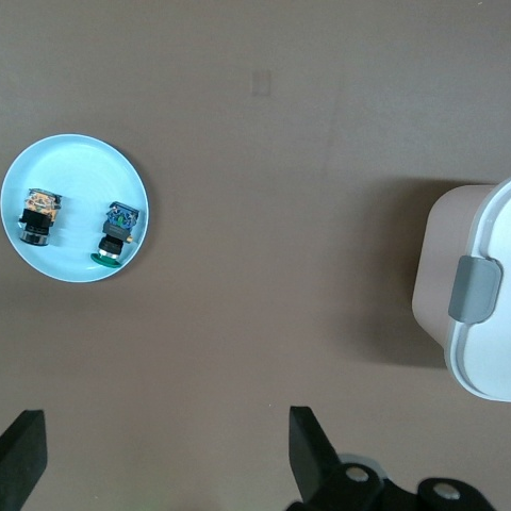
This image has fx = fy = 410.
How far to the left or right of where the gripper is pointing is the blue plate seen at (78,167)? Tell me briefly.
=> Best guess: 0.138 m left.
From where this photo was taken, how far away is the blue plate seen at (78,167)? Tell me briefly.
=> Roughly 0.515 m.
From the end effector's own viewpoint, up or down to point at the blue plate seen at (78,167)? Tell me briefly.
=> That's a move up.
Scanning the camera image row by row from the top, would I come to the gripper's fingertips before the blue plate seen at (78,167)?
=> No.
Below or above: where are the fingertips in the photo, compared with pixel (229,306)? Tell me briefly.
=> The fingertips appear below pixel (229,306) in the photo.
